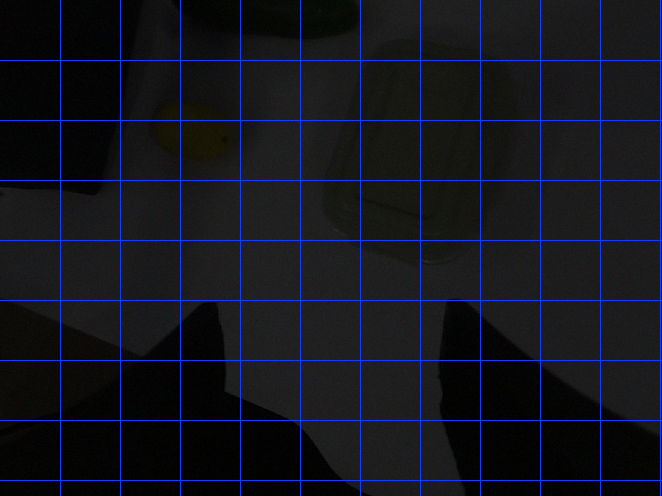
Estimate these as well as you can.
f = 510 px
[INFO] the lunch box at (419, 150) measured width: 11 cm
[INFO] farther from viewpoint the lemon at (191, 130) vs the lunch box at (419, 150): the lemon
